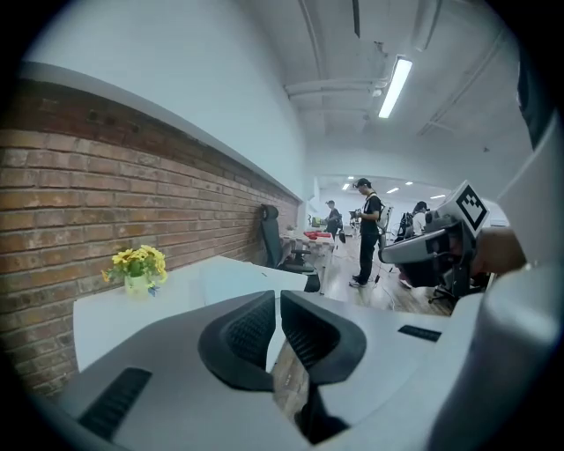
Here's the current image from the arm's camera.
depth of the point at [344, 140]: 266.7 centimeters
d(the point at [237, 143], the point at [196, 126]): 29.5 centimeters
the point at [344, 140]–the point at [262, 168] distance: 282.4 centimeters
estimated depth of the point at [236, 259]: 103.9 centimeters
the point at [278, 171]/the point at [307, 246] closer to camera: The point at [278, 171]
range to the point at [237, 143]: 70.5 centimeters
